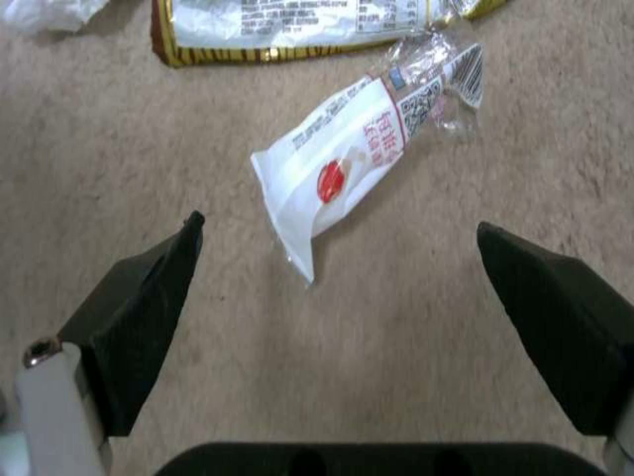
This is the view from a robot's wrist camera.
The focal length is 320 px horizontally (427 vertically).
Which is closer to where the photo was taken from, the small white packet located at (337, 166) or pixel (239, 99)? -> It looks like the small white packet located at (337, 166) is nearer.
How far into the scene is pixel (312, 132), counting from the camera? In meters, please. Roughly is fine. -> Depth: 0.14 meters.
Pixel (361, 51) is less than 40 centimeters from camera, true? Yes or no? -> yes
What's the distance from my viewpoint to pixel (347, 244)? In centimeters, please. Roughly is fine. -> Estimated at 15 centimeters.
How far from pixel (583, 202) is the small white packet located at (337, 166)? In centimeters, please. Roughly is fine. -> About 11 centimeters apart.
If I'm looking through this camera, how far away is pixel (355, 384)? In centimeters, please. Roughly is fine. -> 14 centimeters or so.
